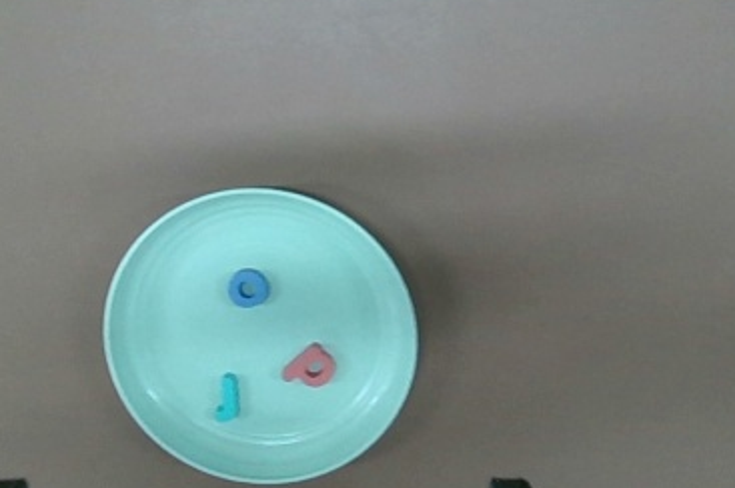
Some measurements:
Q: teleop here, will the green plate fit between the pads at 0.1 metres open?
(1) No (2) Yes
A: (1)
